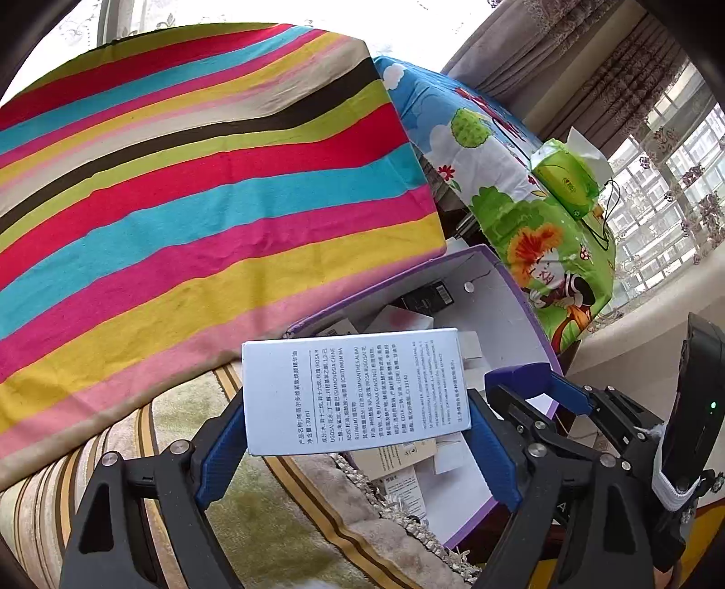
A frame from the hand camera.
Check which of the purple-rimmed white box at column 512, row 290 and the pale blue printed carton at column 354, row 392 is farther from the camera. the purple-rimmed white box
Ignore everything else; how wide is the pale blue printed carton at column 354, row 392? 0.041 metres
